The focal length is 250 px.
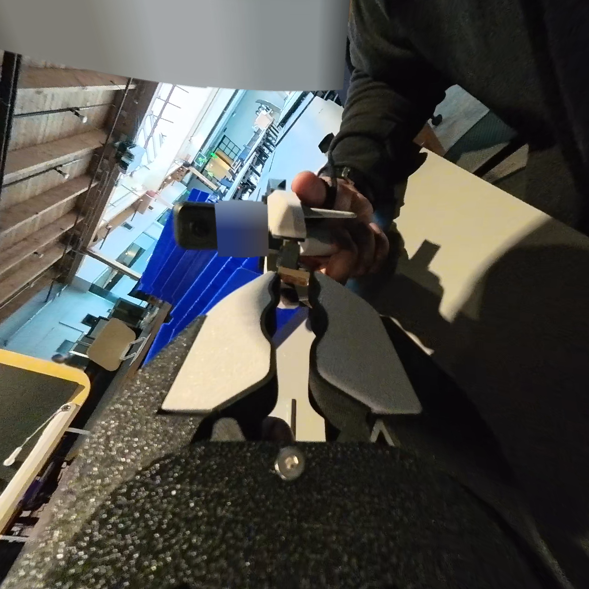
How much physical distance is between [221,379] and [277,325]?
0.272 metres

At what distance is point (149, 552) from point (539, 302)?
0.193 meters

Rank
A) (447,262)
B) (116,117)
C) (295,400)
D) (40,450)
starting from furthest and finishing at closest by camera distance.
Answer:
(116,117) → (40,450) → (295,400) → (447,262)

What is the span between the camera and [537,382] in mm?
123

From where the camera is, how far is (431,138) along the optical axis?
3.953 ft

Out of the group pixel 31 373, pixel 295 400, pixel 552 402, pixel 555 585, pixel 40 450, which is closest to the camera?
pixel 555 585

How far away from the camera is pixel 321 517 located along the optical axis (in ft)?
0.138

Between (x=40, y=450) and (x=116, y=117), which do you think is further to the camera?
(x=116, y=117)

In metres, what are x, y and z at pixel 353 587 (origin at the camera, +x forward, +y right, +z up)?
(0.036, 0.009, -0.042)

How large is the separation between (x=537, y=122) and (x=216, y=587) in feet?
0.951

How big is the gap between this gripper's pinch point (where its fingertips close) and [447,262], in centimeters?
13.6

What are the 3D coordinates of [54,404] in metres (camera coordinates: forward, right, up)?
(0.449, -0.437, -0.200)

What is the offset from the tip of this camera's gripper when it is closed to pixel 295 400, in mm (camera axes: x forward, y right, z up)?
(102, 2, -116)

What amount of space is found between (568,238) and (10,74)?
432.5 cm

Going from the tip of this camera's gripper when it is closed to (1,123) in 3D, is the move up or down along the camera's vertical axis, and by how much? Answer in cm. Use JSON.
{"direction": "up", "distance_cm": 186.4}

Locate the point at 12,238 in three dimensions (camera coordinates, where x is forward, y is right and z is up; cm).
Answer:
(474.9, -542.7, 108.2)

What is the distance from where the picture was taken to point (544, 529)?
99 millimetres

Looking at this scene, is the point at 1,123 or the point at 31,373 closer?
the point at 31,373

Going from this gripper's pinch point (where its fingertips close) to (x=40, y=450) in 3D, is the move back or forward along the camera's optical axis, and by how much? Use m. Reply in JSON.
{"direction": "forward", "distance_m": 0.259}

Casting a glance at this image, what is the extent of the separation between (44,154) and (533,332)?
6045 mm

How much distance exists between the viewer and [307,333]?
29.0 centimetres

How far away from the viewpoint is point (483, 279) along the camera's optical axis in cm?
17.0

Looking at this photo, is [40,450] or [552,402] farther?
[40,450]

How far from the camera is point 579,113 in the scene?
5.06 inches

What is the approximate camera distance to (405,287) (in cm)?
21.7

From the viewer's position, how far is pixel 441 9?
0.175 meters
